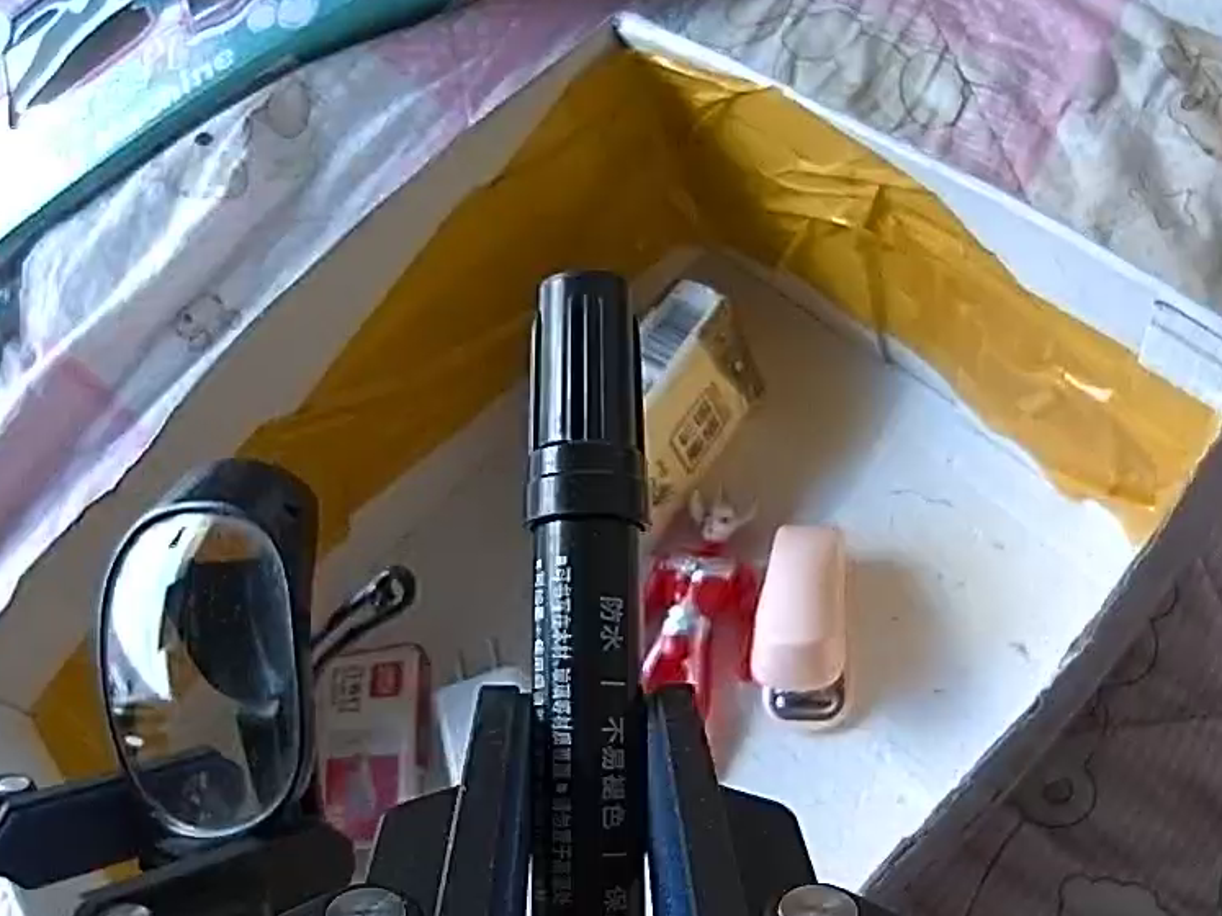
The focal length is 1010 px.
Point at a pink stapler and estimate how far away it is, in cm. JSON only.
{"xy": [802, 625], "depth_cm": 27.0}
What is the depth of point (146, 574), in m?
0.17
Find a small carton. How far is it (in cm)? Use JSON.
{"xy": [699, 388], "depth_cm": 32.1}
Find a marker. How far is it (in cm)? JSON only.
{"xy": [584, 617], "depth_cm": 11.7}
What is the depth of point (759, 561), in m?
0.33
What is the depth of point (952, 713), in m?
0.28
